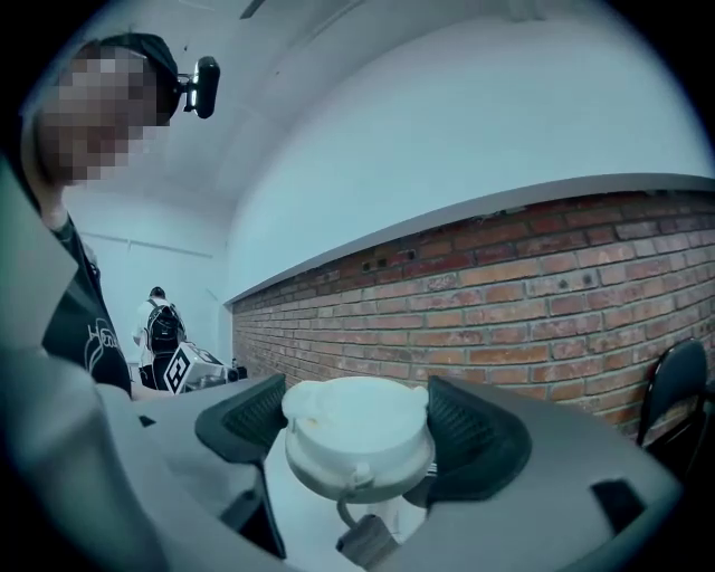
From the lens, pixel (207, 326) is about 1.88 meters away.
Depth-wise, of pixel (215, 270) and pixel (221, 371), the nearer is pixel (221, 371).
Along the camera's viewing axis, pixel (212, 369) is 0.18 meters out.
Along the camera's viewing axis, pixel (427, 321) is 0.51 meters out.
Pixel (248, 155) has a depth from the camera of 1.54 meters.
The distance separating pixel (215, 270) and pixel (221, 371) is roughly 2.71 meters.
